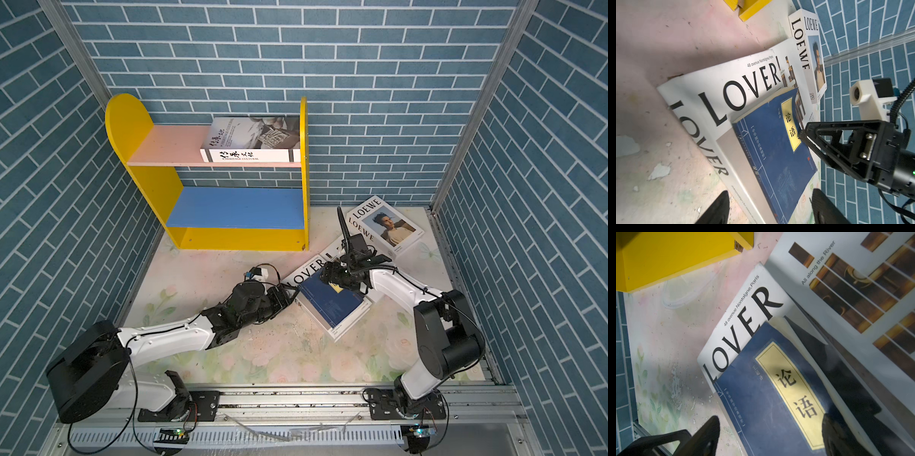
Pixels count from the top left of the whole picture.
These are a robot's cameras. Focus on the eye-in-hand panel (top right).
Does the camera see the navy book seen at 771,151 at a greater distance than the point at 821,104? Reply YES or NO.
NO
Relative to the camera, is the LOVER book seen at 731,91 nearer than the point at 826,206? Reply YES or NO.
NO
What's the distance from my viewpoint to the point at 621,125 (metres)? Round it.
~0.11 m
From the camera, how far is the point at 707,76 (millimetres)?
~129 mm
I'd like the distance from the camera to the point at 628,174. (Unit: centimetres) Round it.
~11 cm
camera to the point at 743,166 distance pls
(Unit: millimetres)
~150 mm
